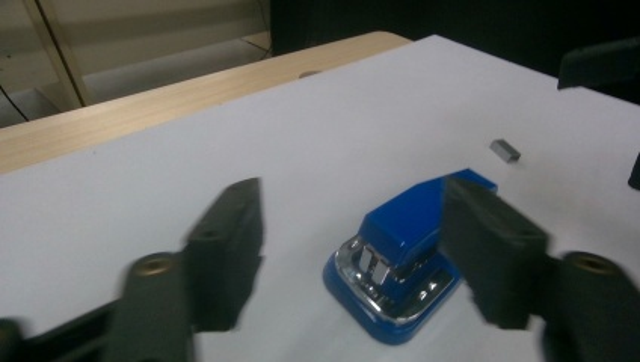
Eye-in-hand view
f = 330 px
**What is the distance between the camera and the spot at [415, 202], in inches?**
6.1 inches, roughly.

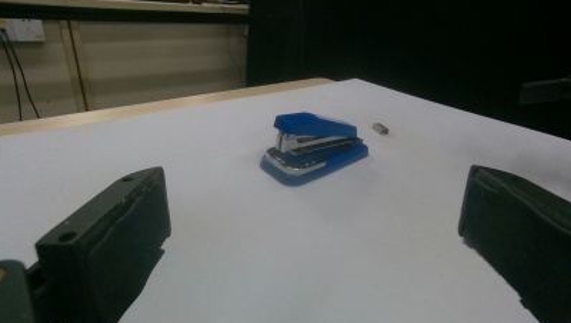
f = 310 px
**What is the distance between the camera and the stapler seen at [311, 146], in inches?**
12.9 inches, roughly.

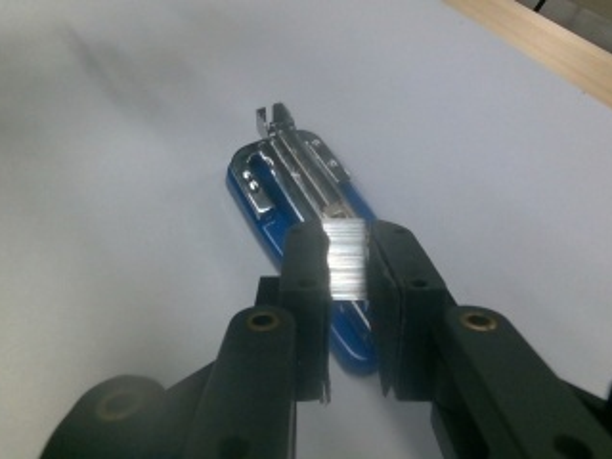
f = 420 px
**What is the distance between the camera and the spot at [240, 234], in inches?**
8.4 inches, roughly.

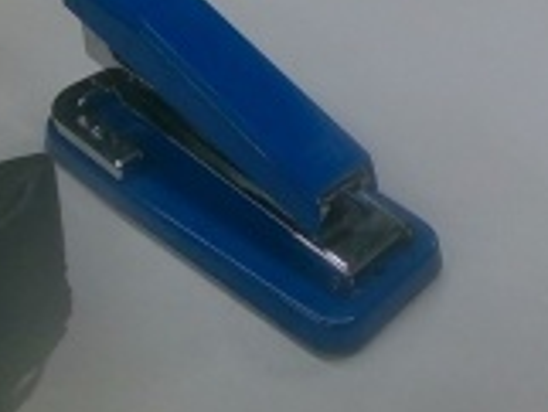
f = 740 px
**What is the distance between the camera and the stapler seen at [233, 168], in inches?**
8.2 inches, roughly.

